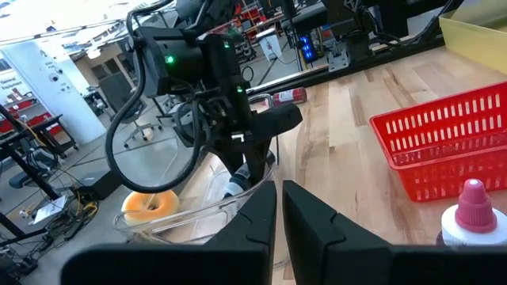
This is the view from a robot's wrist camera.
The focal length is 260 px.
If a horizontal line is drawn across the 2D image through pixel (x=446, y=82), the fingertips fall below it.
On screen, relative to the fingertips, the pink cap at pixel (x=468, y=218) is lower.
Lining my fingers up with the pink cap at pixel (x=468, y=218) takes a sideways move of 0.10 m to the right.
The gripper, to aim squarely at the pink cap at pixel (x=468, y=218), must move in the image down.
